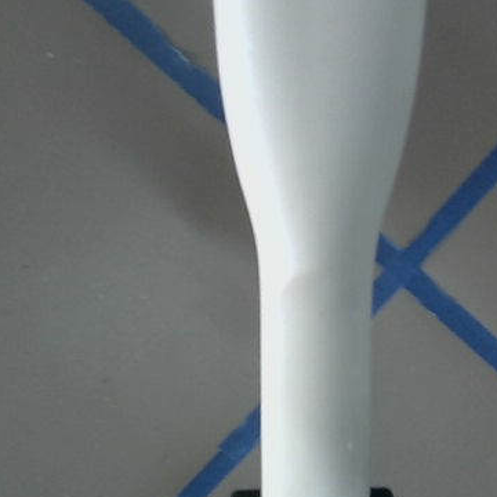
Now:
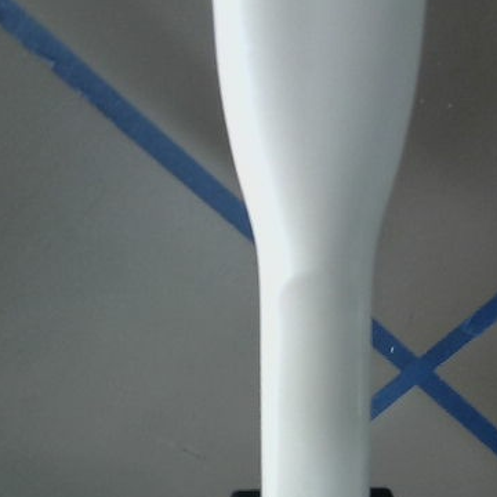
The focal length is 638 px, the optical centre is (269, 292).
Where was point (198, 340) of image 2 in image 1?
out of view
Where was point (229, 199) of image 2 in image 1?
out of view
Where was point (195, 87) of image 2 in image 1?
out of view
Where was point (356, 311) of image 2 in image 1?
moved
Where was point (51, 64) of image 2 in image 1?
out of view
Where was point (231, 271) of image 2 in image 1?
out of view
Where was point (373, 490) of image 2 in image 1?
on the gripper
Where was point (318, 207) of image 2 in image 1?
moved
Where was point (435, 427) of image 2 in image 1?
out of view
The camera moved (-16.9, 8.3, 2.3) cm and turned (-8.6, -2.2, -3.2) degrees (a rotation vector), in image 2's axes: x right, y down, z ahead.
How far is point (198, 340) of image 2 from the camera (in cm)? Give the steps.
Match in image 1: out of view, so can't triangulate
Estimated depth ≈ 26.9 cm
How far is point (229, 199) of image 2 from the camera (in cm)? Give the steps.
Match in image 1: out of view, so can't triangulate
Estimated depth ≈ 24.3 cm
